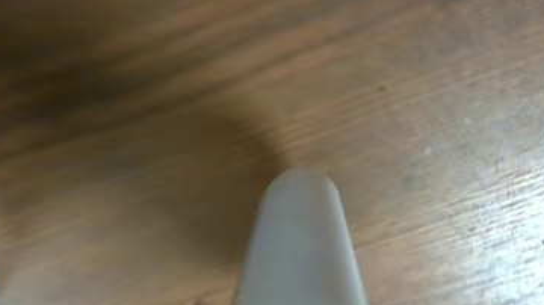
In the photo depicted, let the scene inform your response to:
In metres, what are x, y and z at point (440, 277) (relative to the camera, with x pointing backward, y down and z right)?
(-0.188, 0.049, 0.066)

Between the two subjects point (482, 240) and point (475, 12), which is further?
point (482, 240)

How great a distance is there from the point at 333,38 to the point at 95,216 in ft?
0.344

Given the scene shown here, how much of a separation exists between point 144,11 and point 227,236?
0.083 m

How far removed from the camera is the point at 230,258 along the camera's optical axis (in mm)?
183

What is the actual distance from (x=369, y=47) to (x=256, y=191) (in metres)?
0.063

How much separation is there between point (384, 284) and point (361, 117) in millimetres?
67

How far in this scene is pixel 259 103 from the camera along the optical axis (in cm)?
16.9

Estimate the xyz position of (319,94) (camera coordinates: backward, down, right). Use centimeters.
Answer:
(-16.9, -1.9, 1.6)

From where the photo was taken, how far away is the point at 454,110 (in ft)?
0.564

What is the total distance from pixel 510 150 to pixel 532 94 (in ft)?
0.067

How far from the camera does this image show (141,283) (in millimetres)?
185

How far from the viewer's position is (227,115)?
0.557 ft

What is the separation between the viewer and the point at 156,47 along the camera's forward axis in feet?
0.536

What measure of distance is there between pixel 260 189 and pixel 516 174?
0.093m

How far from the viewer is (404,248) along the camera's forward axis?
18.4cm

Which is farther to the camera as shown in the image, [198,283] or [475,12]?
[198,283]

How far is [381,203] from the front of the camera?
0.179 m

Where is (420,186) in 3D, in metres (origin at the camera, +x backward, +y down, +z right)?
(-0.178, 0.013, 0.054)

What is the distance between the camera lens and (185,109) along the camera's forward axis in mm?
169
